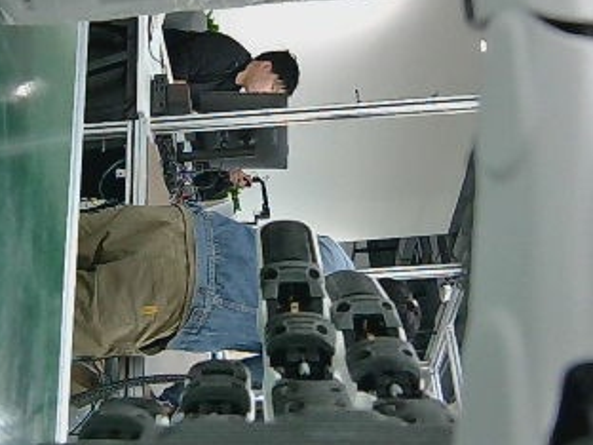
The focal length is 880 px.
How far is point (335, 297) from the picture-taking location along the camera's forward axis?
27.6 centimetres

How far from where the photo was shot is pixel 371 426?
0.126 m

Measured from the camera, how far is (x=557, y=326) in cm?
10.1

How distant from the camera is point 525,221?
0.106 meters

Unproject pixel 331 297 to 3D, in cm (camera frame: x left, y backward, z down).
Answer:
(-1.1, -27.5, 2.3)

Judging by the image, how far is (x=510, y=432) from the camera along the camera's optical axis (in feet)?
0.337

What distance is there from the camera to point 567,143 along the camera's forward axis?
0.349 ft

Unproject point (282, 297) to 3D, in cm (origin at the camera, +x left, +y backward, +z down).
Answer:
(0.4, -26.0, 2.2)

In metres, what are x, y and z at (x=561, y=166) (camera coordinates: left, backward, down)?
(-0.030, -0.105, -0.007)

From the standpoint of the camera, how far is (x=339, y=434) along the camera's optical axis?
0.124 meters

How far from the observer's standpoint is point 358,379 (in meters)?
0.242

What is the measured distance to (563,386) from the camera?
3.94 inches
